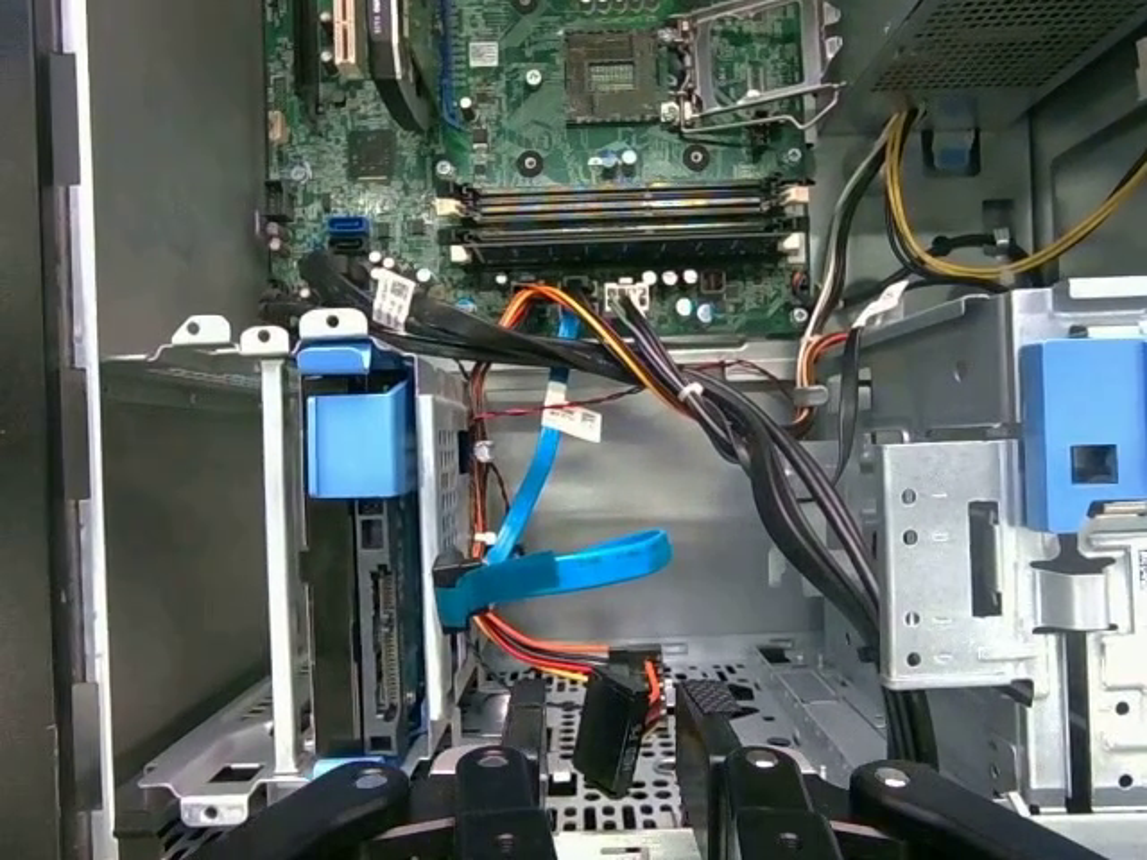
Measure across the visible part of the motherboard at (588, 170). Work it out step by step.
Actual size ≈ 24.4 cm
Edges: (269, 170), (810, 170)
Size in pixels = 810 - 269 = 541 px
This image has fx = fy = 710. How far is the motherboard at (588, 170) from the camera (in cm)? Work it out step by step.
Depth = focal length × actual size / size in pixels = 710 × 24.4 / 541 = 32.0 cm
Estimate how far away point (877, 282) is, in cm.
32.7
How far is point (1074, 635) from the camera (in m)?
0.173
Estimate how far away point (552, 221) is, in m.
0.310
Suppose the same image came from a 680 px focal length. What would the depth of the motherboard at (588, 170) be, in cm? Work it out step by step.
Depth = focal length × actual size / size in pixels = 680 × 24.4 / 541 = 30.7 cm
